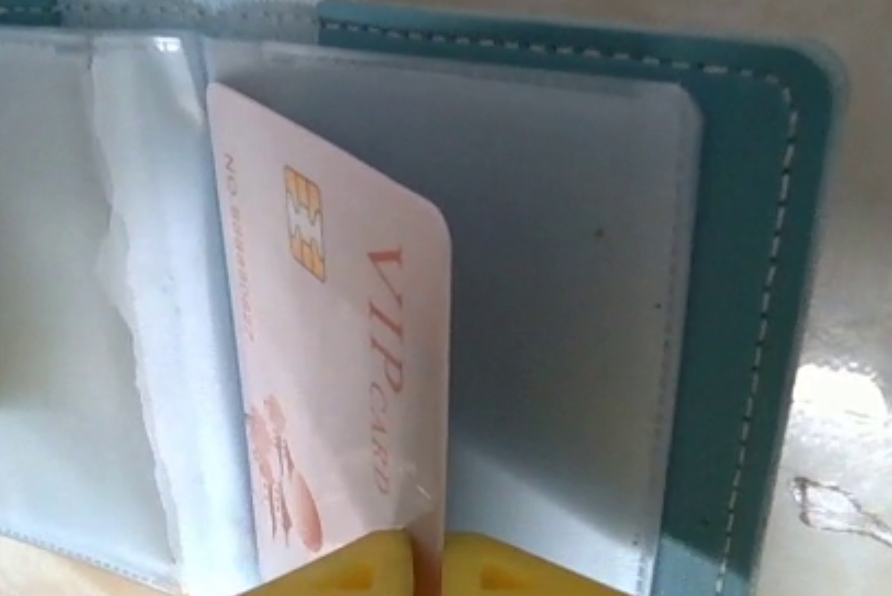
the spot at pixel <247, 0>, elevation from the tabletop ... 0.0 inches
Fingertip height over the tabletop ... 1.3 inches
